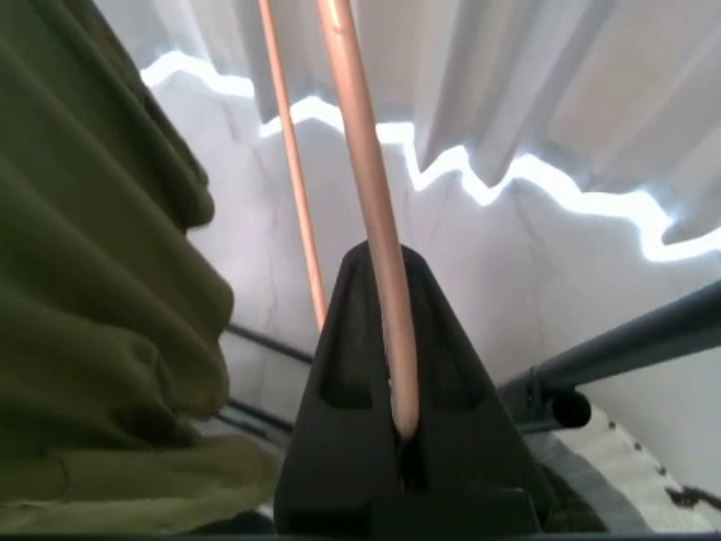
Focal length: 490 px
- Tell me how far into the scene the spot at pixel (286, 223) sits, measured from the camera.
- Around 116.1 cm.
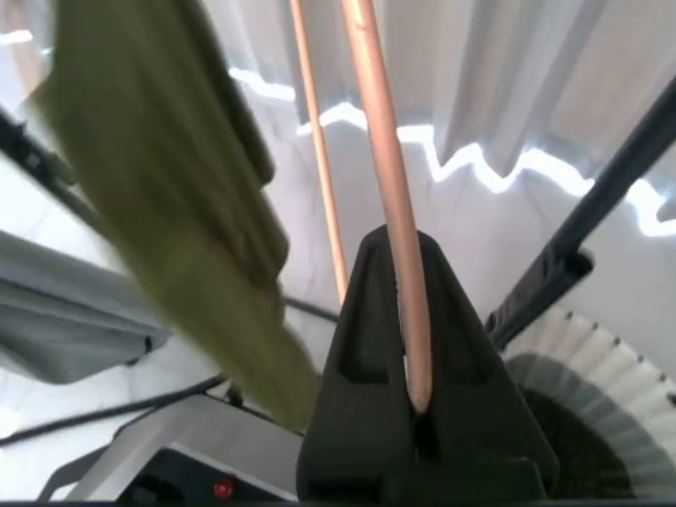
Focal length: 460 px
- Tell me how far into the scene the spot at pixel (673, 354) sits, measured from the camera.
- Around 102.5 cm.
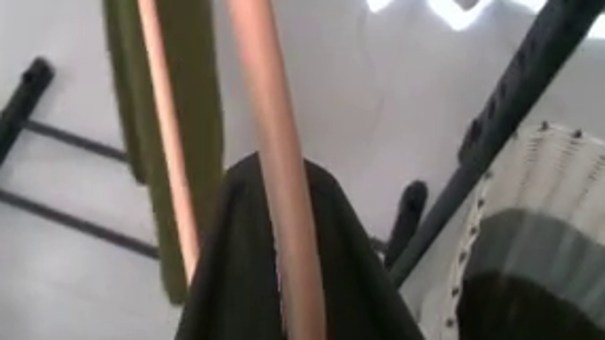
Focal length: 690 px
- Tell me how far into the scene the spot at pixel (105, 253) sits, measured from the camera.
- Around 111.7 cm.
